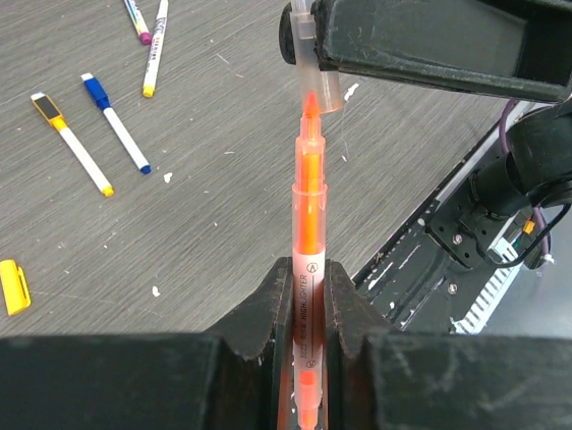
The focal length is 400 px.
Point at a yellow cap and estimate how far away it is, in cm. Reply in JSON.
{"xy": [12, 278], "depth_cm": 30.1}
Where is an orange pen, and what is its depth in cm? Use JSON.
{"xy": [308, 189], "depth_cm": 10.5}
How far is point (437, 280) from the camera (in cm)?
42.2
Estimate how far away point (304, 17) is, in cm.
8.7
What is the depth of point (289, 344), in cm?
12.4
